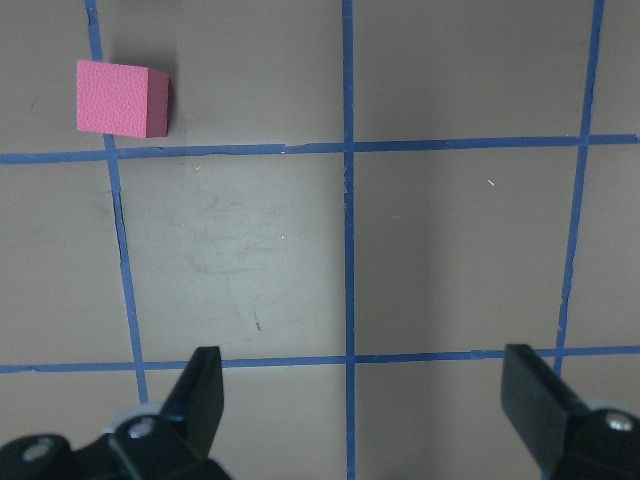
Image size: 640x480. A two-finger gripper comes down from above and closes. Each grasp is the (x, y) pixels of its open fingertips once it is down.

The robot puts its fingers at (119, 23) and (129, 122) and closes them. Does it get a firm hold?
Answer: No

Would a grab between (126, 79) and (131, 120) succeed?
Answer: No

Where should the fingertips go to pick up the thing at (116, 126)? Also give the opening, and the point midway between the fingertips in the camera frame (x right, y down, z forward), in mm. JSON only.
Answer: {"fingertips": [[120, 50], [134, 147]], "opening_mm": 87, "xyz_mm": [-185, -128, 431]}

